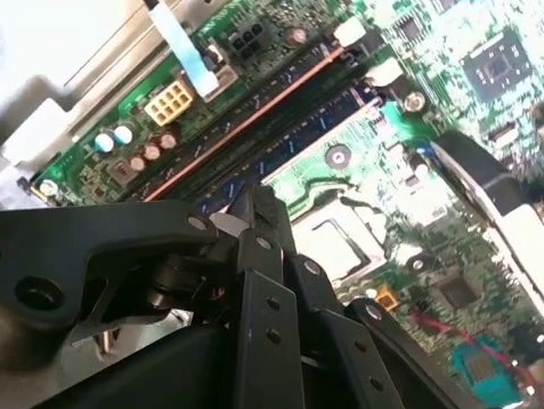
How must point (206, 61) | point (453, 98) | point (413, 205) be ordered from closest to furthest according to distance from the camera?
point (206, 61), point (453, 98), point (413, 205)

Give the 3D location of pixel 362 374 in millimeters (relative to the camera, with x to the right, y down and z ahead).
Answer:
(16, 31, 81)

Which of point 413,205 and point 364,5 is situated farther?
point 413,205

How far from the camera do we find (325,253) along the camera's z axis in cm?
22.8

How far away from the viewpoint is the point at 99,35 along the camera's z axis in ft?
0.650

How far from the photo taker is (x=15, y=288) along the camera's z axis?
6.4 centimetres

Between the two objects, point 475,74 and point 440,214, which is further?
point 440,214

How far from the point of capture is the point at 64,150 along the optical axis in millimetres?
210

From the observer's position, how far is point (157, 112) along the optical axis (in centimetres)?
18.5

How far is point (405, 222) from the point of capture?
225 millimetres

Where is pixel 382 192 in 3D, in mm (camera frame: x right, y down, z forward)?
(52, -5, 217)

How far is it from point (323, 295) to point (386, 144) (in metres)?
0.112

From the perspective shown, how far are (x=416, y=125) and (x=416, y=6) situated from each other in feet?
0.156

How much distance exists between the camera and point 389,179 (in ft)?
0.703

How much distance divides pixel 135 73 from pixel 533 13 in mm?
162

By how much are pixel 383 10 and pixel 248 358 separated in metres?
0.154

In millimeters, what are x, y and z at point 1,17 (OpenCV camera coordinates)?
(-119, -82, 194)

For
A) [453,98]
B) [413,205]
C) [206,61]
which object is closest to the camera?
[206,61]

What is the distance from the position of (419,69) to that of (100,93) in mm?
139

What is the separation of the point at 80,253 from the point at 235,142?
0.124 metres

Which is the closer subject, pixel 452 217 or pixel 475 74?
pixel 475 74

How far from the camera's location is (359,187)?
216mm

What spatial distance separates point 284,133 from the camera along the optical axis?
191 mm
